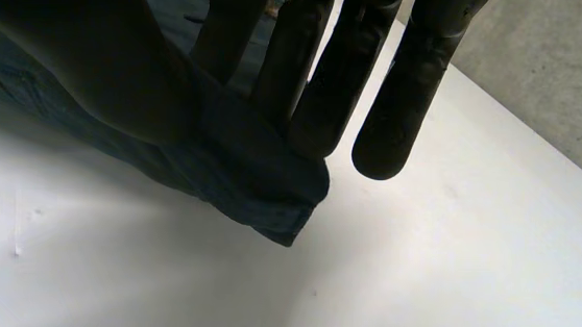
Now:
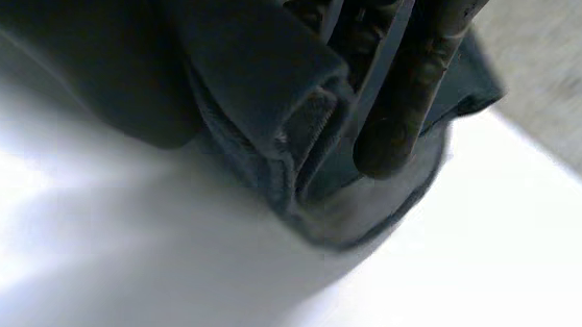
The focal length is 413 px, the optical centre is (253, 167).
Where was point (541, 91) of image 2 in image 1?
out of view
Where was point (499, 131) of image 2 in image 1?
[540, 153]
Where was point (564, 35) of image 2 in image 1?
out of view
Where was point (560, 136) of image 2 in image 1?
out of view
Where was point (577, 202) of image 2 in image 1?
out of view
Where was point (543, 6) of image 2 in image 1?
out of view
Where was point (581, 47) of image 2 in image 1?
out of view
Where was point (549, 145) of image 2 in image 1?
out of view
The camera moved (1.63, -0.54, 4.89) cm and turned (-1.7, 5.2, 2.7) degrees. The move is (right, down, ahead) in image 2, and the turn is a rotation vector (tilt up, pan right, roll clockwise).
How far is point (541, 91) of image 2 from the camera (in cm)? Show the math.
Match in image 1: out of view, so can't triangulate
Depth ≈ 49.4 cm
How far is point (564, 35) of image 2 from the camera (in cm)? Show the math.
Match in image 1: out of view, so can't triangulate
Depth ≈ 46.9 cm
